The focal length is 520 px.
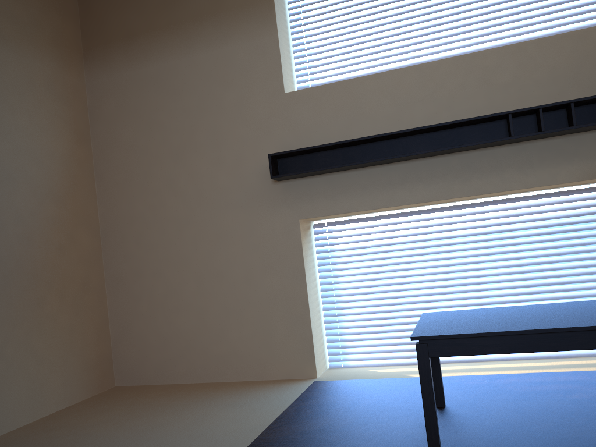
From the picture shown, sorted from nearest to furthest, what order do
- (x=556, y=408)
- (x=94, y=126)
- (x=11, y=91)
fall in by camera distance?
1. (x=556, y=408)
2. (x=11, y=91)
3. (x=94, y=126)

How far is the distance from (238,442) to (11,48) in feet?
12.3

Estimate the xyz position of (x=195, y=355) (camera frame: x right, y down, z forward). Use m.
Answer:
(-0.96, 1.12, 4.86)

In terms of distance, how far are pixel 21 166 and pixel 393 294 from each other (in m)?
3.40

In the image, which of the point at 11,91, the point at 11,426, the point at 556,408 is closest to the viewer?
the point at 556,408

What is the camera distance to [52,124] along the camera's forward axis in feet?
15.5

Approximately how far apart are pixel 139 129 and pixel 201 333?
2.07 meters

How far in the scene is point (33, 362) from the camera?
166 inches

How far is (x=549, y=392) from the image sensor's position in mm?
3383

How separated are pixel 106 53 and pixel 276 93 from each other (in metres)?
1.89

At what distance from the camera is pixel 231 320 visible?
15.6 ft

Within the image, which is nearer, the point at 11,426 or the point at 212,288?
the point at 11,426

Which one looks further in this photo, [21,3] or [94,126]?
[94,126]

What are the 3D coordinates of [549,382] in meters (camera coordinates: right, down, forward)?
(1.76, 1.02, 3.62)

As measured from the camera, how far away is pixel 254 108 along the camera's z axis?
185 inches

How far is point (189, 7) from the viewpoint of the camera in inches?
193

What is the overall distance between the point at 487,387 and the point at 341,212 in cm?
178

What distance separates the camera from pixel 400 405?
3.46 meters

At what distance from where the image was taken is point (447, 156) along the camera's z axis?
4.19 metres

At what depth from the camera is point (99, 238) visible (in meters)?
5.16

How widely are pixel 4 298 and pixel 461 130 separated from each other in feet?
12.6

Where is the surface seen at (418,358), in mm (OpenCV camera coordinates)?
(615, 616, 2625)

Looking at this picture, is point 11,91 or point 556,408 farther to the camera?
point 11,91
